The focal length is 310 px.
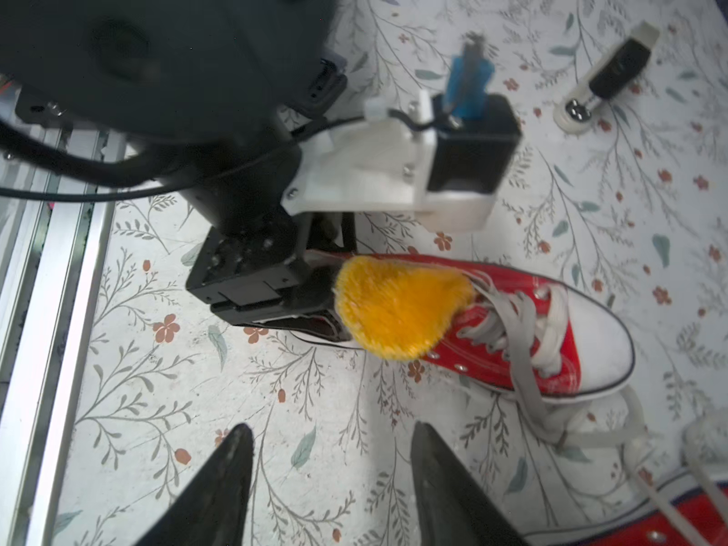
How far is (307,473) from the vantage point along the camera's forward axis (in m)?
0.202

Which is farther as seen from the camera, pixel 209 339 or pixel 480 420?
pixel 480 420

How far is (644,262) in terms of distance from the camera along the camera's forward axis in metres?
0.305

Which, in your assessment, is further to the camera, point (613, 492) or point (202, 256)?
point (613, 492)

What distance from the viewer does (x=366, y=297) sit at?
0.453 ft

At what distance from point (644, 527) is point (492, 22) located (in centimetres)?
44.6

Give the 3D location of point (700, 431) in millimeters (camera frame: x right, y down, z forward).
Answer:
(257, 113, 264)

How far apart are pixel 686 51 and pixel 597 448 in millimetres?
467

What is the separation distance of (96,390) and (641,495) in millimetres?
388

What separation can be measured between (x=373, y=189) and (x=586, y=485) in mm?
255

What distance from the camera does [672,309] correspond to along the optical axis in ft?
0.970

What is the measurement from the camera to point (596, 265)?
0.294 meters

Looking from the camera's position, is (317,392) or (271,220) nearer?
(271,220)

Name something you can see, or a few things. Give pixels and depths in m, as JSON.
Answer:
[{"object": "fuzzy yellow insole", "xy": [399, 307], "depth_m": 0.139}, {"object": "shoe", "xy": [527, 340], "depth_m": 0.194}]

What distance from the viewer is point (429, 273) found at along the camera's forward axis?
15.4 centimetres

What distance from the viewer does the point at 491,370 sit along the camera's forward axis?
20.2 centimetres

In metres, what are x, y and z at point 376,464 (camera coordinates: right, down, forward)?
(0.007, 0.121, 0.212)

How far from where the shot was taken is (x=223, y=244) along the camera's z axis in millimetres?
145
